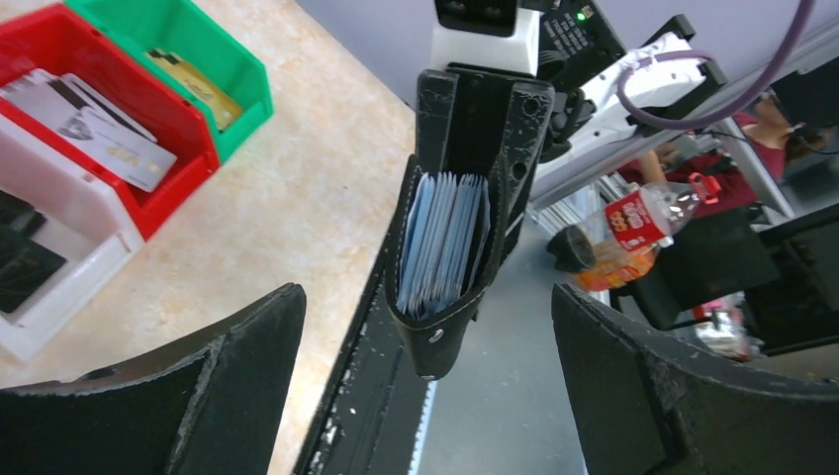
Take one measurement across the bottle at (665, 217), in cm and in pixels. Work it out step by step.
Real span ≈ 31.9 cm
Opposite edges: (566, 271), (719, 188)
Apparent span = √((719 - 566)² + (271 - 188)²) = 174 px
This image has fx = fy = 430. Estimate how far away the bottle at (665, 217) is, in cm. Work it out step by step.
Depth = focal length × real span / apparent span = 430 × 31.9 / 174 = 78.8 cm
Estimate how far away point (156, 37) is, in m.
0.493
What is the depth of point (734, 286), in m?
2.442
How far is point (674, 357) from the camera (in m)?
0.082
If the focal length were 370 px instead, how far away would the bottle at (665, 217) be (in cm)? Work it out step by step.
Depth = focal length × real span / apparent span = 370 × 31.9 / 174 = 67.8 cm
